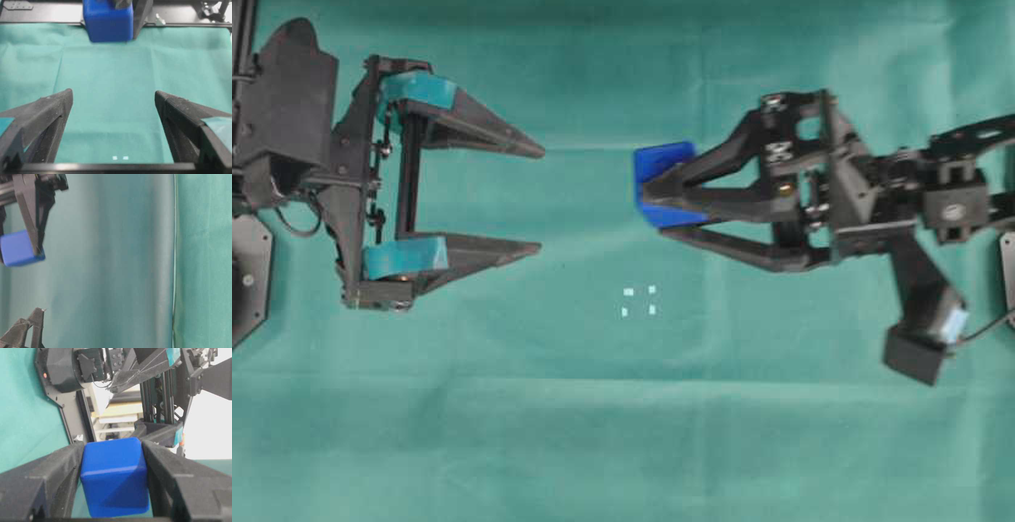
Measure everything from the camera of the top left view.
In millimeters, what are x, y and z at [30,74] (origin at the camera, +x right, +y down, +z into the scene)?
(-198, -28, 560)

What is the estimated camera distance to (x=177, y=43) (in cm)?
63.5

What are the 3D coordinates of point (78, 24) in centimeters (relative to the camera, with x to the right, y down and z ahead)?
(-9.8, -17.6, 67.0)

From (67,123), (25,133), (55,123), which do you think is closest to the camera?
(25,133)

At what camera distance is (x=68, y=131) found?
46.7 cm

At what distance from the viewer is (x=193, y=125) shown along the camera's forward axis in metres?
0.108

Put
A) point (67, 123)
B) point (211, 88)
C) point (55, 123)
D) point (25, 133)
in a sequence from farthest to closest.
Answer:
1. point (211, 88)
2. point (67, 123)
3. point (55, 123)
4. point (25, 133)

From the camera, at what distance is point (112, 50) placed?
2.019ft

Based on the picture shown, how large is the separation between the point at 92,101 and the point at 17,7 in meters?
0.459

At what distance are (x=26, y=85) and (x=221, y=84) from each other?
1.520 ft

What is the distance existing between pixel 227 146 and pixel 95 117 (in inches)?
16.08

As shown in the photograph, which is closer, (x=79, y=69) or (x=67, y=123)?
(x=67, y=123)

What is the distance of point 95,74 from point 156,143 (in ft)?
0.714

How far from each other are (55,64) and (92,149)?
9.66 inches

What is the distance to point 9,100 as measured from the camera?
0.510 metres

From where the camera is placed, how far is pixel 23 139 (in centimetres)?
8.8

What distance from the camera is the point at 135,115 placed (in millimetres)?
492

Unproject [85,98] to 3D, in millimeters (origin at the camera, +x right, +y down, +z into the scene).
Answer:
(-59, 29, 518)

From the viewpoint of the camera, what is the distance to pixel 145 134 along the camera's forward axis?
465 mm

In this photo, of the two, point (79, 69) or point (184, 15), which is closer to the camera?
point (79, 69)

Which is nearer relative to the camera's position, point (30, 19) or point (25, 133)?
point (25, 133)

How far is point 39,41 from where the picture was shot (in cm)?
63.4

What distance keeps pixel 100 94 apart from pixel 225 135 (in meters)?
0.440
